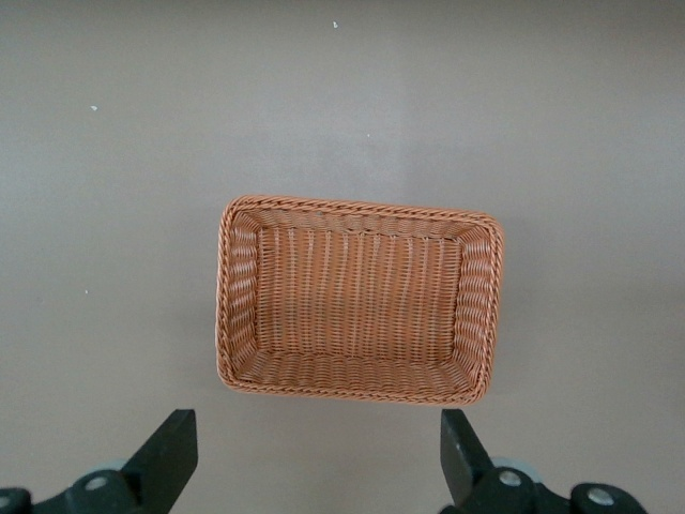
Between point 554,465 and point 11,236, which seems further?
point 554,465

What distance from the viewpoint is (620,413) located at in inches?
23.11

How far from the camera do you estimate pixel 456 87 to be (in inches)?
21.29

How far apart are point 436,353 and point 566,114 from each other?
36.5 cm

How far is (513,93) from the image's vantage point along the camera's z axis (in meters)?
0.543

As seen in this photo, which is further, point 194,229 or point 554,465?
point 554,465

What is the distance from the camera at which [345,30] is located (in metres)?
0.532

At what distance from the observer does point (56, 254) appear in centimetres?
55.5

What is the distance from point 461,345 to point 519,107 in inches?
12.76

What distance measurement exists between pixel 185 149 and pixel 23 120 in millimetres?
214

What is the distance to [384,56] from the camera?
53.6cm

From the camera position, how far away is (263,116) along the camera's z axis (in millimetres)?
541

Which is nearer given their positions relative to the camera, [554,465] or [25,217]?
[25,217]

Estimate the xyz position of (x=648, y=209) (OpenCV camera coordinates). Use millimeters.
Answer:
(412, -71, 560)

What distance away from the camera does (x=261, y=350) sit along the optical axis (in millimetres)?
570

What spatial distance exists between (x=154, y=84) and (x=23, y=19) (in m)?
0.178

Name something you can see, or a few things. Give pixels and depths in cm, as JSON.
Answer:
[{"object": "brown basket", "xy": [230, 311], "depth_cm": 51.1}]

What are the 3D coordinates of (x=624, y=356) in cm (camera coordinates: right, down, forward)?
(39.3, 13.3, 57.9)
